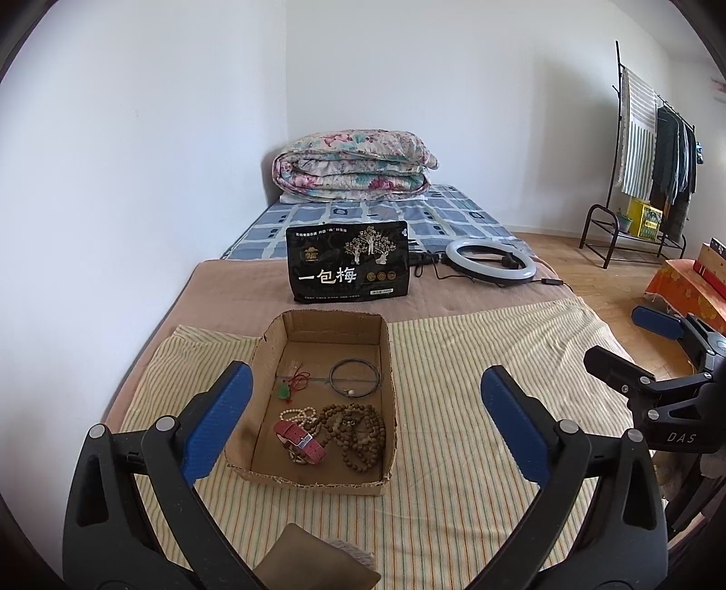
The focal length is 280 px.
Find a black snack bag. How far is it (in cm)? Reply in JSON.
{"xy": [334, 261], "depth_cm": 53.4}
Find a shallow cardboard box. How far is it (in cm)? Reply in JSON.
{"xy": [313, 339], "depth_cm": 44.4}
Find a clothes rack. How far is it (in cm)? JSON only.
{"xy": [598, 222], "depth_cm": 148.3}
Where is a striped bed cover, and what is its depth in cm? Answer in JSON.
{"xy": [457, 494], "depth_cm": 23.6}
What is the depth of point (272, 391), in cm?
36.2
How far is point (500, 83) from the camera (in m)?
1.28
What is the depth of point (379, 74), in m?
1.29
